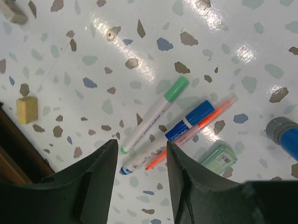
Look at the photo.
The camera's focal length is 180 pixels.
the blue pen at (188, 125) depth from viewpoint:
207 mm
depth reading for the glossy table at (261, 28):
180 mm
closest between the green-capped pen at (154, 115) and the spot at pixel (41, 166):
The green-capped pen at (154, 115)
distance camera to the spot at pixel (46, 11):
210 mm
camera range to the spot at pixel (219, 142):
222 mm
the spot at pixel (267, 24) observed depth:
179 mm
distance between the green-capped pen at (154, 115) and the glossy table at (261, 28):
145 mm
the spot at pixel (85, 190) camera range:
71 mm
